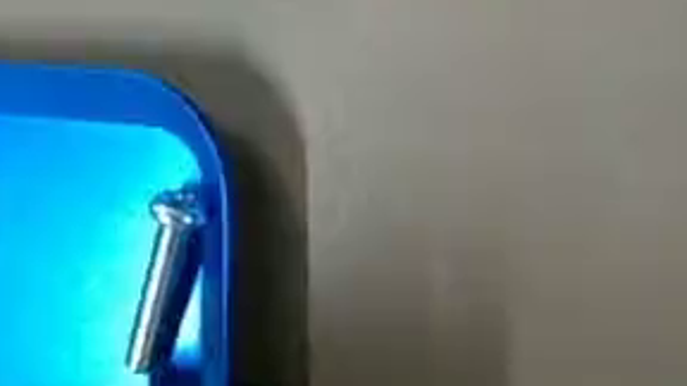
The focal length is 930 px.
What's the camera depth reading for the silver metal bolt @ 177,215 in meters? 0.153 meters
